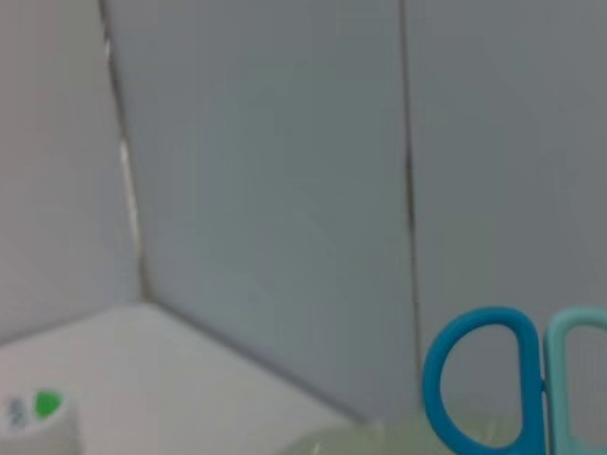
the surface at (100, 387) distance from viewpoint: 68.4 centimetres
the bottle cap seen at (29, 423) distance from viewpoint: 28.4 centimetres
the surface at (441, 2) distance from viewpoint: 43.7 centimetres
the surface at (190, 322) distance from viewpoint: 79.1 centimetres
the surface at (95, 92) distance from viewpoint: 78.7 centimetres
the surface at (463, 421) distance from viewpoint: 48.1 centimetres
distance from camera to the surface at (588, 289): 40.9 centimetres
